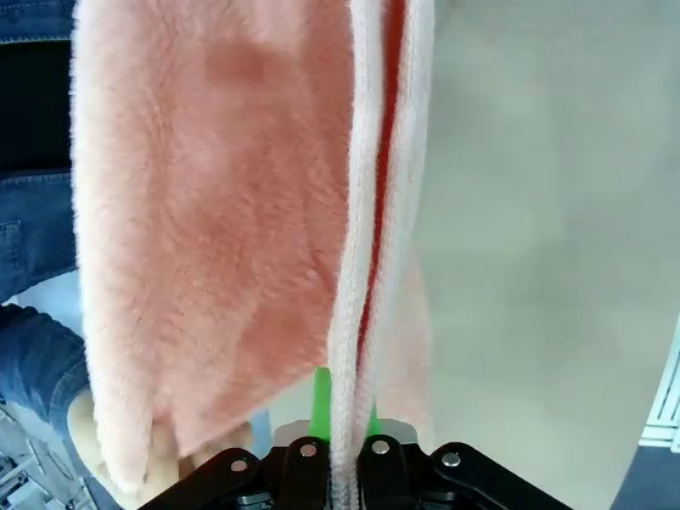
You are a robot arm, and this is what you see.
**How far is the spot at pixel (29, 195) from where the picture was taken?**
The camera is 33.3 cm from the spot at pixel (29, 195).

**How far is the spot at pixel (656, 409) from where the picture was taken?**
The camera is 60.0 cm from the spot at pixel (656, 409).

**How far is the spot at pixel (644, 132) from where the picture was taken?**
The camera is 41.0 cm from the spot at pixel (644, 132).

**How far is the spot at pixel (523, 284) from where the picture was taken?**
The camera is 51.1 cm from the spot at pixel (523, 284).

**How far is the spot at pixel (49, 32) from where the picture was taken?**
The camera is 30.5 cm from the spot at pixel (49, 32).

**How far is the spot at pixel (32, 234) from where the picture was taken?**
The camera is 35.0 cm from the spot at pixel (32, 234).

